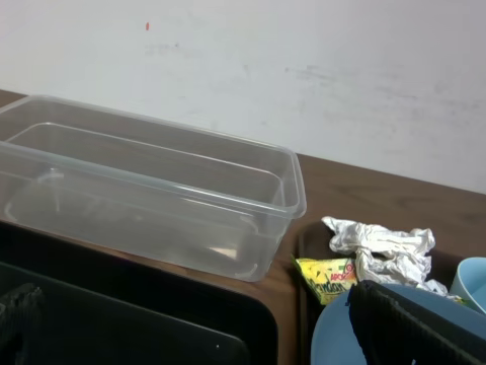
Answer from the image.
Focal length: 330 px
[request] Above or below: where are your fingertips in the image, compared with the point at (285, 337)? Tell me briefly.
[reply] In the image, the fingertips are above the point at (285, 337).
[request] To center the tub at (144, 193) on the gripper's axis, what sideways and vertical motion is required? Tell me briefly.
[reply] Shift 45 millimetres to the left and 62 millimetres down.
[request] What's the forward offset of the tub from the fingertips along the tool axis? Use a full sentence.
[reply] To be level with the tub, the gripper must still advance 185 millimetres.
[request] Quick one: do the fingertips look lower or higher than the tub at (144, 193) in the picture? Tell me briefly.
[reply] In the picture, the fingertips appear lower than the tub at (144, 193).
